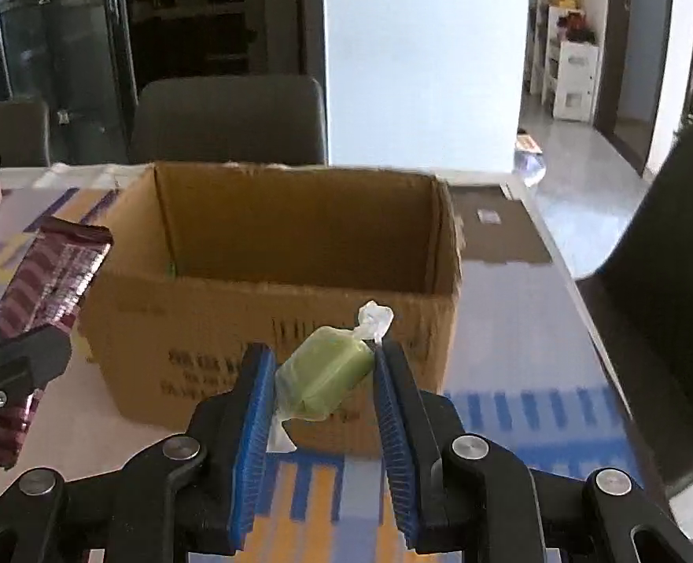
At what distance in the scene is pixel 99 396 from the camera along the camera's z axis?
0.35m

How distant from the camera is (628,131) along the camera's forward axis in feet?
9.58

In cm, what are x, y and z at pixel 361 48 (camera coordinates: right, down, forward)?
(4.8, -66.2, 127.1)

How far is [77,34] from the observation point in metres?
1.41

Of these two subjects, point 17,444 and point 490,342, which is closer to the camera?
point 17,444

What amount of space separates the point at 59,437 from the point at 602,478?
371mm

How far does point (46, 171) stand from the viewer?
2.414 ft

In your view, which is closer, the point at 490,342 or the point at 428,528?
the point at 428,528

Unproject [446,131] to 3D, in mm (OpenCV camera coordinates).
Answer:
(307, -448, 1401)

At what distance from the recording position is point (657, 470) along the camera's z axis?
28.7cm

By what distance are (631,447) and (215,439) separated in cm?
34.2

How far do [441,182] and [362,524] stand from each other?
0.773ft

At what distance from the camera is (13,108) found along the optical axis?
77.5cm

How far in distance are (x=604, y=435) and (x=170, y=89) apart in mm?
849

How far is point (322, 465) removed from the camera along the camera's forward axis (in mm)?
317

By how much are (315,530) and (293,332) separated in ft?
0.44

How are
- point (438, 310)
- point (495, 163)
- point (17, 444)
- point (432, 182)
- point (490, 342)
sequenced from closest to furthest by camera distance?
point (17, 444) < point (438, 310) < point (432, 182) < point (490, 342) < point (495, 163)

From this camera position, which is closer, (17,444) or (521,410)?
(17,444)

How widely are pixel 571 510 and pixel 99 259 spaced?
0.16 m

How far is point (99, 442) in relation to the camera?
0.32 metres

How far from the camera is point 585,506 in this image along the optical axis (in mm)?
70

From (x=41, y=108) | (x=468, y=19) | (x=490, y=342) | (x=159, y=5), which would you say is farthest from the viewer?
(x=159, y=5)

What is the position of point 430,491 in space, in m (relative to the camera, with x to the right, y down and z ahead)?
(0.014, 0.035, 0.075)
